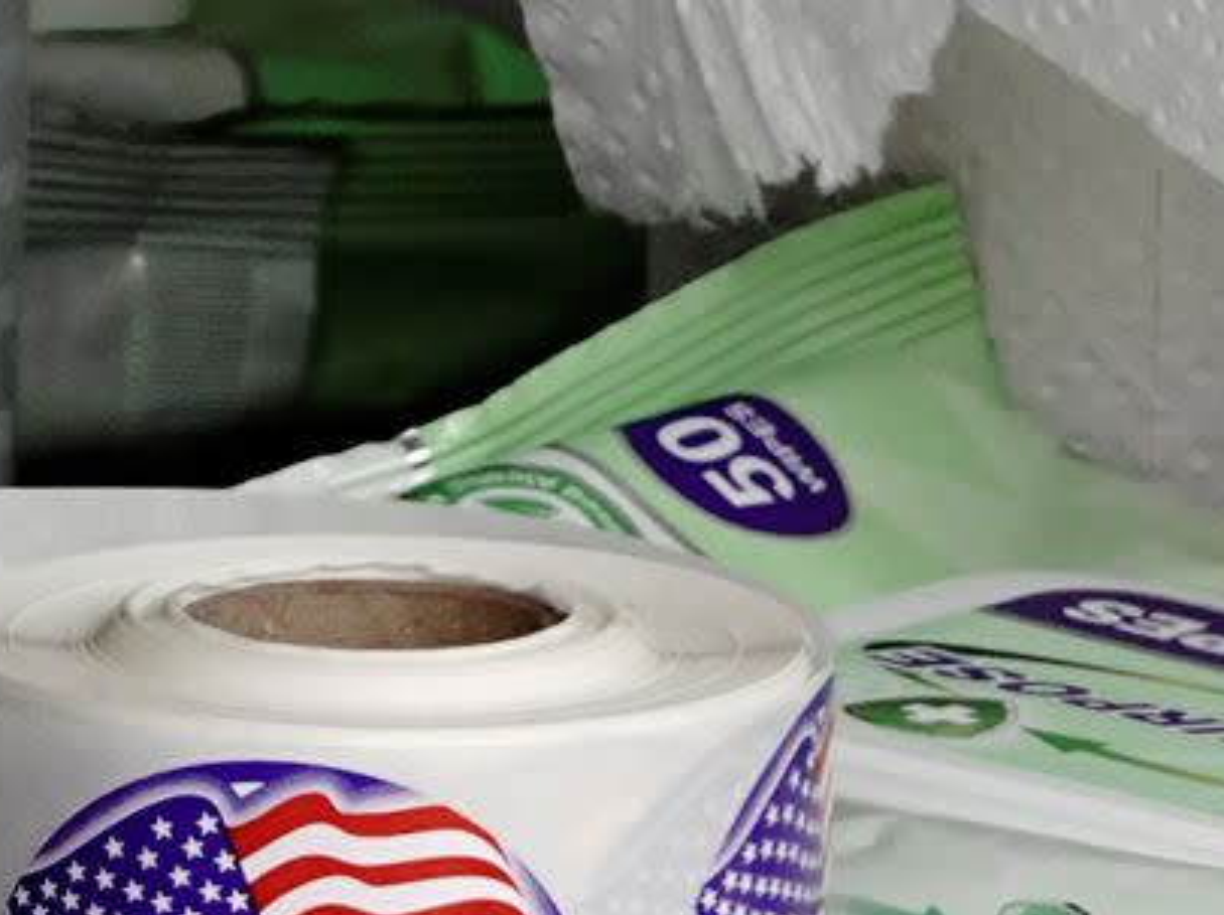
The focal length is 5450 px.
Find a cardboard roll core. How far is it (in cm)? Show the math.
Location: (376, 614)
Endpoints: (188, 611), (563, 614)
Apparent size = √((563 - 188)² + (614 - 611)²) = 375 px
Real size ≈ 3.1 cm
Depth = focal length × real size / apparent size = 5450 × 3.1 / 375 = 45.1 cm
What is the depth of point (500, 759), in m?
0.42
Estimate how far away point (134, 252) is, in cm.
58.5
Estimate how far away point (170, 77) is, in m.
0.58
